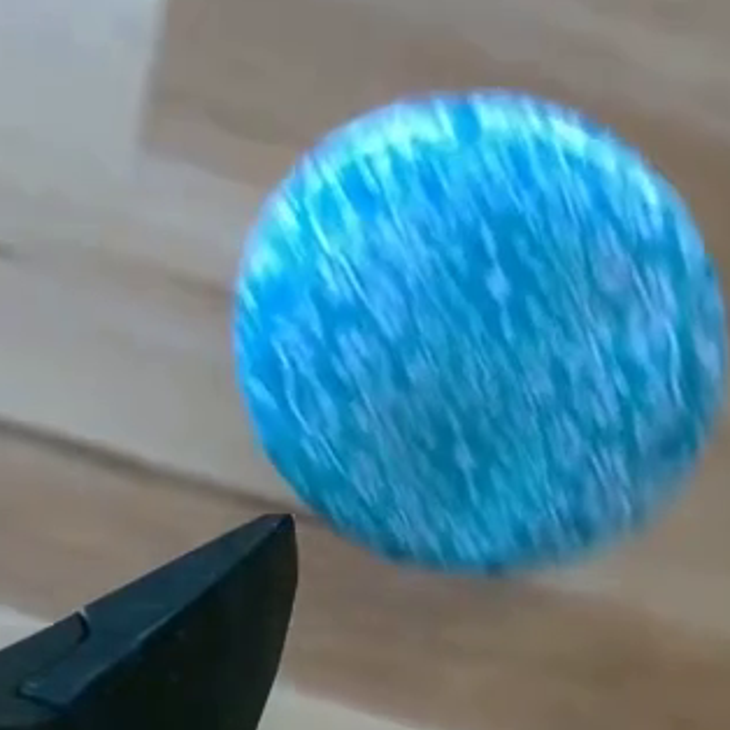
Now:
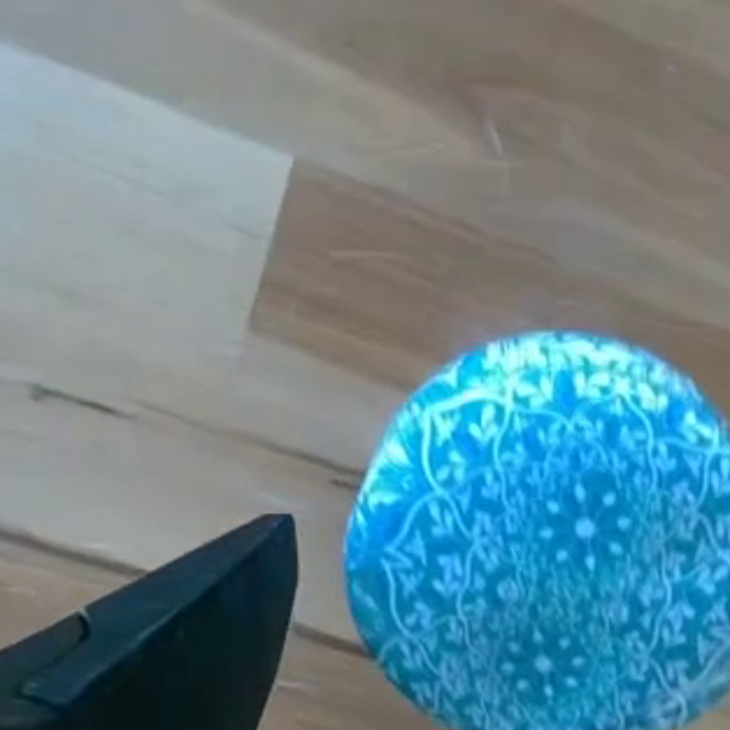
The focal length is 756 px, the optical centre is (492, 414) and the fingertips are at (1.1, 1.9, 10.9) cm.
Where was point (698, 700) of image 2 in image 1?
[642, 493]
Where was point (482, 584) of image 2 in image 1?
[389, 366]
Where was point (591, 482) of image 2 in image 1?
[501, 227]
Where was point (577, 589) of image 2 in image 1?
[496, 365]
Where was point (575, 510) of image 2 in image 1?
[486, 263]
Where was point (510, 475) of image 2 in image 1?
[406, 223]
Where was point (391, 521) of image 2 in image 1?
[283, 297]
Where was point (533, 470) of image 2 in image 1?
[432, 216]
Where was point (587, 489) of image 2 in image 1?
[497, 236]
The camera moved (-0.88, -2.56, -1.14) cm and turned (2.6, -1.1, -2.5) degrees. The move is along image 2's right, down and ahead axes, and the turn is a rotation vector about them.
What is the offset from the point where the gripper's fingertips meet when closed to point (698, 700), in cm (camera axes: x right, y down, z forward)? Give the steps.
Match in image 1: (642, 493)
Lens distortion: small
Corrected for the turn = (642, 493) rotated by (-2.6, 1.1, 2.5) degrees = (654, 535)
Shift in y = 535 - 700 = -165 px
Pixels from centre = 535 - 414 = 121 px
Depth = (focal length * move down - pixels from centre * move ahead) / shift = (756 * (-2.56) - 121 * (-1.14)) / (-165) = (-1935.36 - (-137.94)) / (-165) = -1797.42 / (-165) = 10.9 cm
Right of the camera = (x - centre x) * depth / focal length = (698 - 492) * 10.9 / 756 = 3.0 cm
Down from the camera = (y - centre y) * depth / focal length = (700 - 414) * 10.9 / 756 = 4.1 cm
From the fingertips = (right, down, depth) - fingertips = (3.0, 4.1, 10.9) - (1.1, 1.9, 10.9) = (1.9, 2.2, 0.0) cm
Between the fingers? no
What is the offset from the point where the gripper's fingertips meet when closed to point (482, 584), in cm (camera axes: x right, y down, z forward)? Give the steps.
Match in image 1: (389, 366)
Lens distortion: small
Corrected for the turn = (389, 366) rotated by (-2.6, 1.1, 2.5) degrees = (405, 396)
Shift in y = 396 - 584 = -188 px
Pixels from centre = 396 - 414 = -18 px
Depth = (focal length * move down - pixels from centre * move ahead) / shift = (756 * (-2.56) - (-18) * (-1.14)) / (-188) = (-1935.36 - 20.52) / (-188) = -1955.88 / (-188) = 10.4 cm
Right of the camera = (x - centre x) * depth / focal length = (482 - 492) * 10.4 / 756 = -0.1 cm
Down from the camera = (y - centre y) * depth / focal length = (584 - 414) * 10.4 / 756 = 2.3 cm
From the fingertips = (right, down, depth) - fingertips = (-0.1, 2.3, 10.4) - (1.1, 1.9, 10.9) = (-1.2, 0.4, -0.5) cm
Between the fingers? yes
